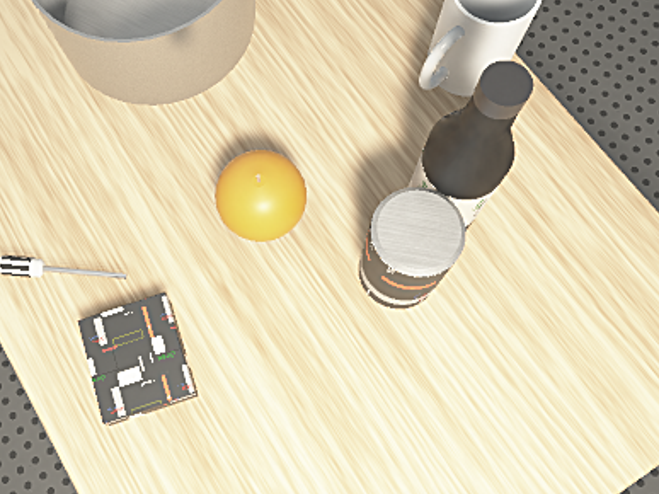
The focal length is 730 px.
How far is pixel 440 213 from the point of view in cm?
52.9

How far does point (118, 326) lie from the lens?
591 millimetres

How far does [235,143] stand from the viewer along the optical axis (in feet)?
2.20

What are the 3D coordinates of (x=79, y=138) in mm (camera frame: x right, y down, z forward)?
(-236, -103, 664)

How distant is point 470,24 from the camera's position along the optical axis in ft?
1.93

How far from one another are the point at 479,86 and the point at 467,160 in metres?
0.07

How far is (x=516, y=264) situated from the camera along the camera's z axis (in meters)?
0.65

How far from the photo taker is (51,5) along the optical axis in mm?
660

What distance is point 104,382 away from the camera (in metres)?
0.58

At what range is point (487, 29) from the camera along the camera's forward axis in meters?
0.59

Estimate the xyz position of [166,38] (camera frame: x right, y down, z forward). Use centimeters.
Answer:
(-13.1, -16.8, 57.3)

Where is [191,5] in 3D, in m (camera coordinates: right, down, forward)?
(-0.136, -0.238, 0.704)

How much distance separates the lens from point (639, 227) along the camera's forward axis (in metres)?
0.66
